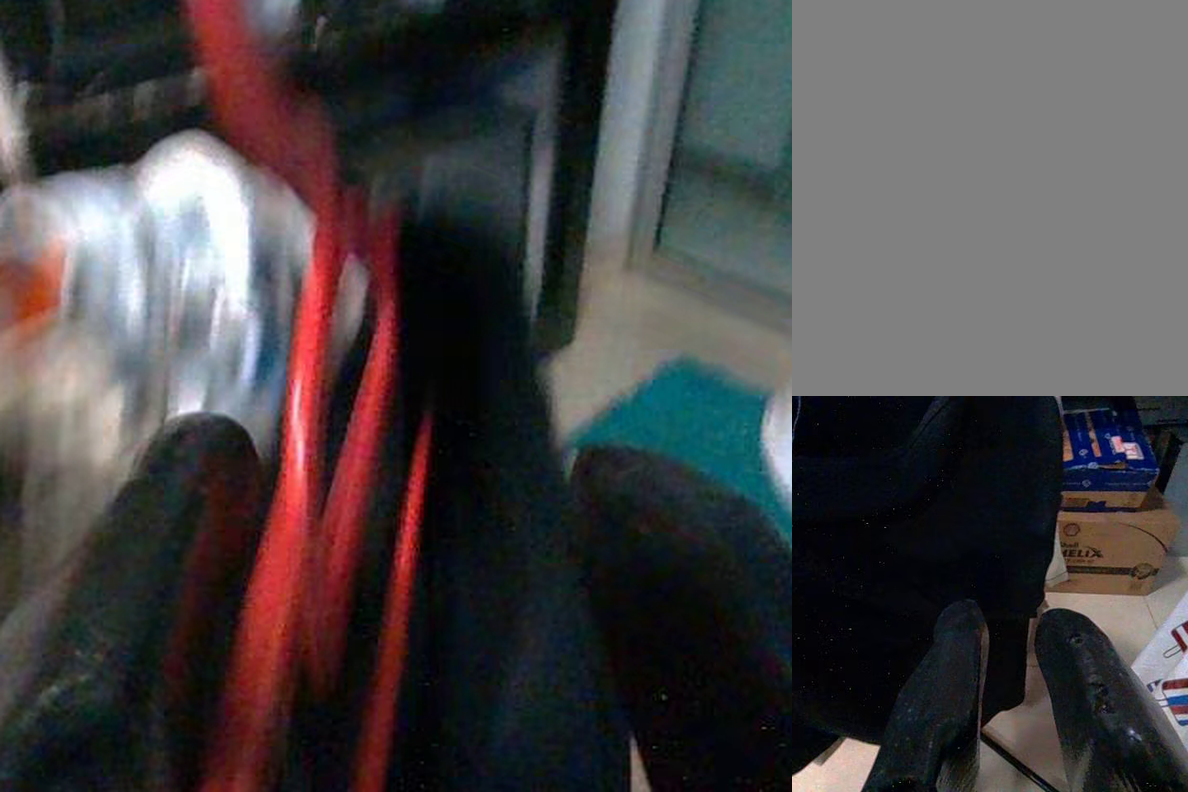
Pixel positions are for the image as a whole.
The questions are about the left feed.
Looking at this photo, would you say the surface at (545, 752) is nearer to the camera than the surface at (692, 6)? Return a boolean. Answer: true
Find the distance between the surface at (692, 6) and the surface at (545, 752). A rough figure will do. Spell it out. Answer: one thousand one hundred ninety millimetres
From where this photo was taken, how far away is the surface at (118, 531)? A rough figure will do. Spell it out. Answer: seventy-two millimetres
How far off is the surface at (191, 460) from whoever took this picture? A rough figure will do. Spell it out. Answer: eighty-two millimetres
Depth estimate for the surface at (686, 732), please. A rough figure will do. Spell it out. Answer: seventy-four millimetres
